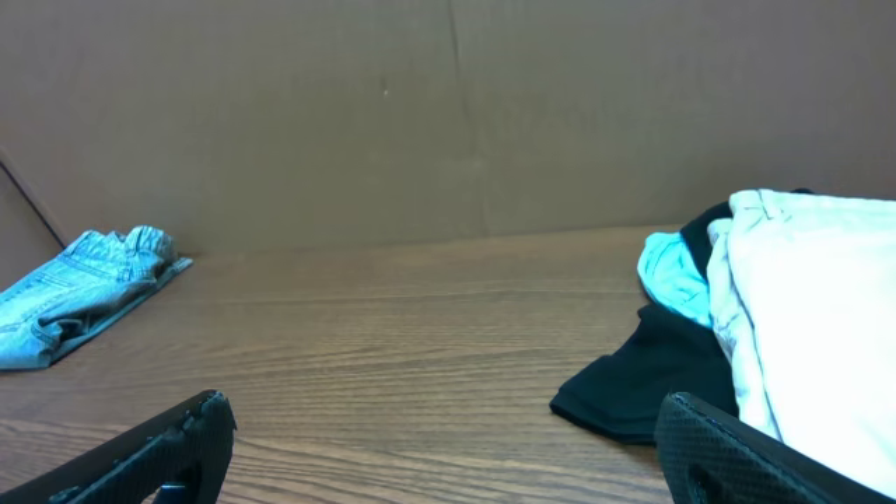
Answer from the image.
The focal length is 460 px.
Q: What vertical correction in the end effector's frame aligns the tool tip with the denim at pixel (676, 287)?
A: The gripper should go 133 mm down.
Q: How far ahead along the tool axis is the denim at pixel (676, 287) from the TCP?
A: Approx. 294 mm.
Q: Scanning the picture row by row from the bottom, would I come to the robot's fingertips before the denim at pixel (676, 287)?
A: Yes.
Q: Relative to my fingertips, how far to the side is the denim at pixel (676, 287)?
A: Just about 212 mm right.
